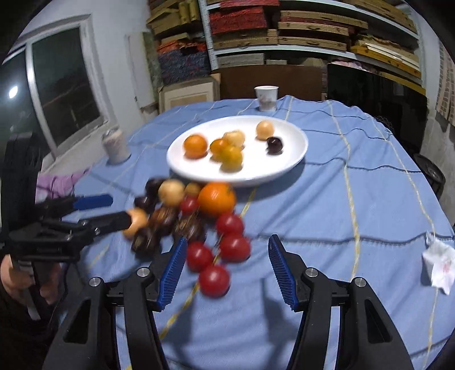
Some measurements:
which is narrower irl: the red tomato located at [213, 279] or the orange fruit located at [217, 198]?
Answer: the red tomato
Compared with the red tomato located at [213, 279], is the plate located at [261, 167] farther from the camera or closer to it?
Answer: farther
Direction in the image for moving the plate located at [261, 167] to the red tomato located at [213, 279]? Answer up or down.
Answer: down
